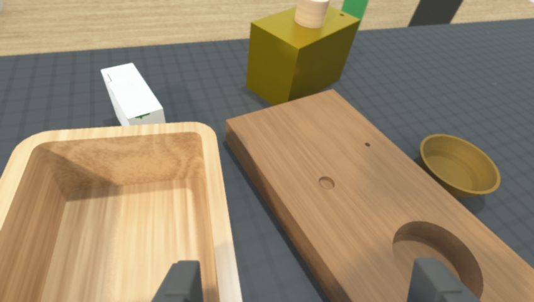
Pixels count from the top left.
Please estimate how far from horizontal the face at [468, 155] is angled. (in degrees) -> 65
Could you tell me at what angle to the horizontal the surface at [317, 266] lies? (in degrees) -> 90
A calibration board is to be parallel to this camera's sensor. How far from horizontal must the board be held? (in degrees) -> 43
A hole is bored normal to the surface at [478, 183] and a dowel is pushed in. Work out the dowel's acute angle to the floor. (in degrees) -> 27
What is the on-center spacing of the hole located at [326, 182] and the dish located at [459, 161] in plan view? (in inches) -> 4.4
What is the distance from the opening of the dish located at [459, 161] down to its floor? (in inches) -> 0.6
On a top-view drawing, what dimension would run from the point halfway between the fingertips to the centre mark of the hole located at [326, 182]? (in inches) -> 3.4
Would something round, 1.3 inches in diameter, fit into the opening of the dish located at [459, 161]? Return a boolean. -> true
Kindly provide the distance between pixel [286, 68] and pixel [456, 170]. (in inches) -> 6.4
